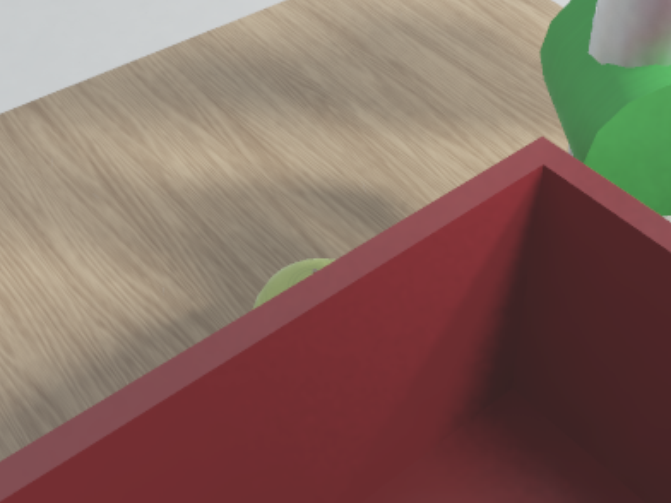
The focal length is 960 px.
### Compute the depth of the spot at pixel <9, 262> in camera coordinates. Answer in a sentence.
It's roughly 63.3 cm from the lens.

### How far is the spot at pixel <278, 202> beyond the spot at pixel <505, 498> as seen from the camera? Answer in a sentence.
The spot at pixel <278, 202> sits 17.1 cm further back.

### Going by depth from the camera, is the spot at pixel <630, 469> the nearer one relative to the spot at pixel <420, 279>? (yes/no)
no

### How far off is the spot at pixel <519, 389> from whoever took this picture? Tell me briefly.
Approximately 53.1 cm.

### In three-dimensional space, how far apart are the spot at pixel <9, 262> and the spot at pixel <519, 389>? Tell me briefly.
Roughly 33.2 cm in a straight line.

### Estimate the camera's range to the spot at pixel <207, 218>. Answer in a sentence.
It's 65.2 cm away.

